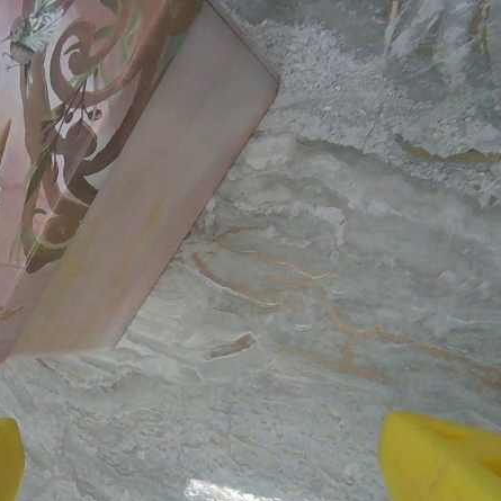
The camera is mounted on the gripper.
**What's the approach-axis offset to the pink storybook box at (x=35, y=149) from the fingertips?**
The pink storybook box at (x=35, y=149): 7.9 cm.

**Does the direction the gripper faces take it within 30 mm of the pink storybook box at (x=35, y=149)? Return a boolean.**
False

